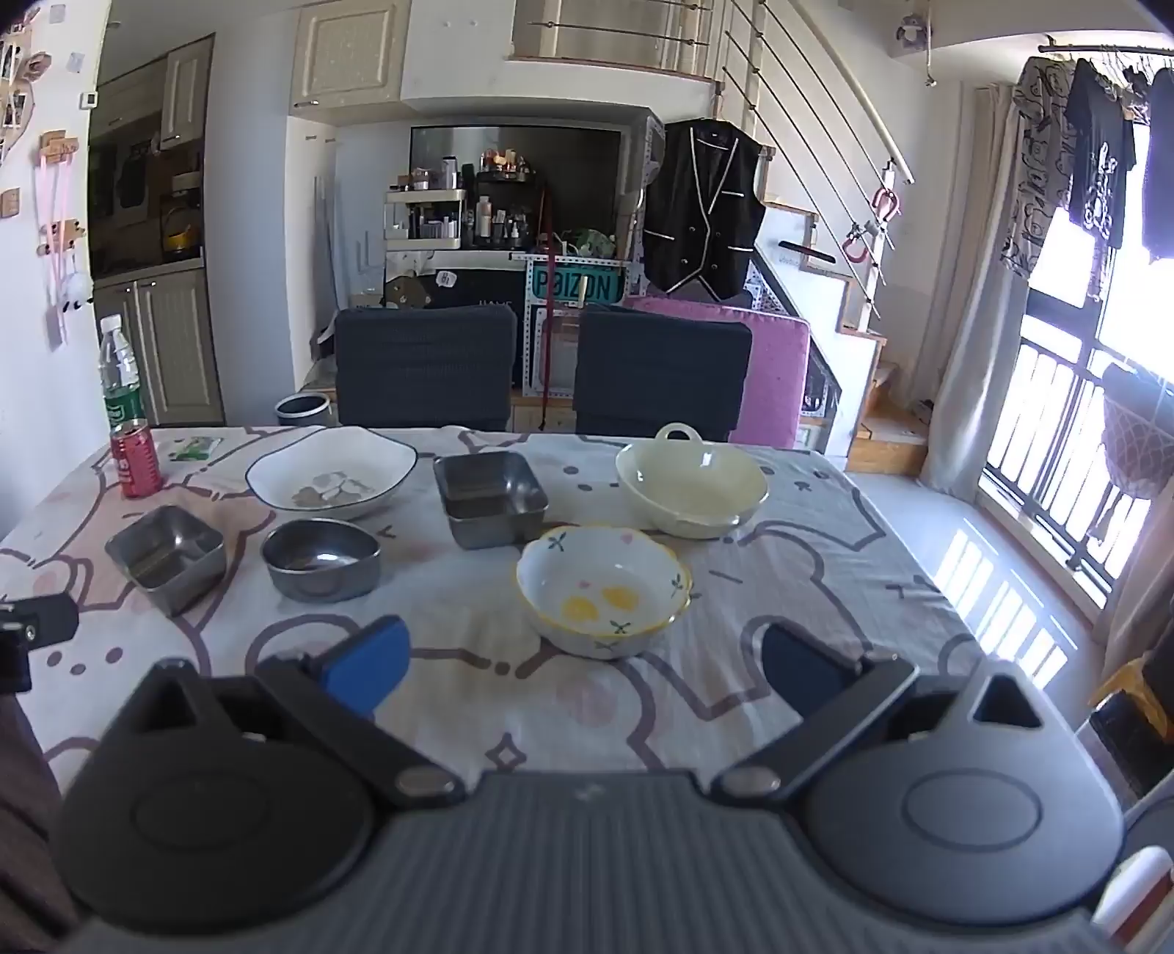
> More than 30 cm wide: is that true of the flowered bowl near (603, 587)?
no
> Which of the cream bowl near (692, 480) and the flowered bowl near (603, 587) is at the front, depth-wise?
The flowered bowl is closer.
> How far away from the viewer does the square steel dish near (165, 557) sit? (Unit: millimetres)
Roughly 447 mm.
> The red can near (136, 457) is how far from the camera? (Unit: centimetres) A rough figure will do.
I'd estimate 51 cm.
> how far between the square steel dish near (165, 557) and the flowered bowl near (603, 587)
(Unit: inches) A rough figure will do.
Just about 18 in.
